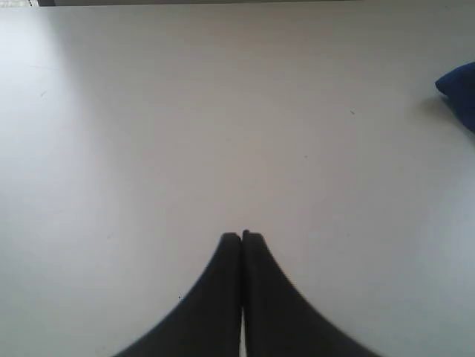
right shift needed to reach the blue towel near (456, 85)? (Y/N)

Y

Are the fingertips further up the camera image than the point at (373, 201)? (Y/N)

N.

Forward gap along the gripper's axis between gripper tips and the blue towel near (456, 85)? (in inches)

Approx. 12.0 inches.

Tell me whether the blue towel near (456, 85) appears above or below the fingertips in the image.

Above.

